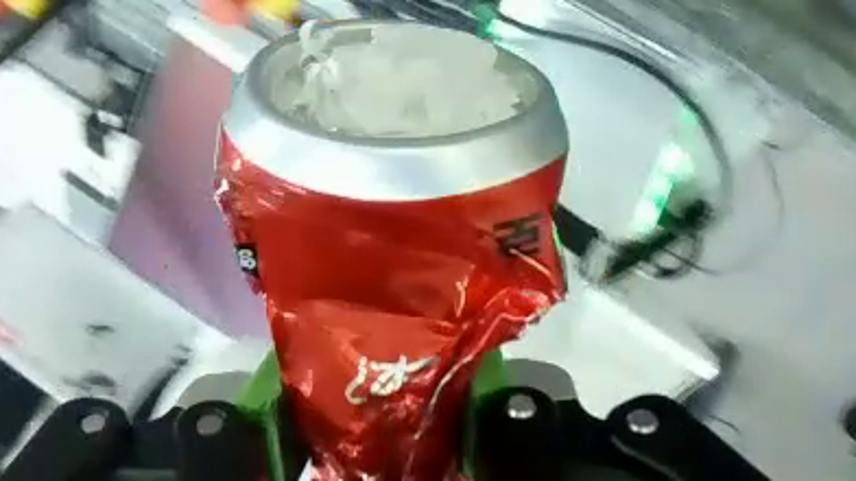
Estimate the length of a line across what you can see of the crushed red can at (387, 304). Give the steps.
Physical size ≈ 4.2 cm
Edges: (267, 304), (553, 304)
Size in pixels = 553 − 267 = 286 px
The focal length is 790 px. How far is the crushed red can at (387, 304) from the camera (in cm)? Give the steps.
Depth = focal length × physical size ÷ size in pixels = 790 × 4.2 ÷ 286 = 11.6 cm
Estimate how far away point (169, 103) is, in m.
0.78
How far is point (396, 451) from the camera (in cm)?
11.3
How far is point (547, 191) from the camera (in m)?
0.11
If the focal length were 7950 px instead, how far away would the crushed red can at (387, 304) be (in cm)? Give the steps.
Depth = focal length × physical size ÷ size in pixels = 7950 × 4.2 ÷ 286 = 116.7 cm
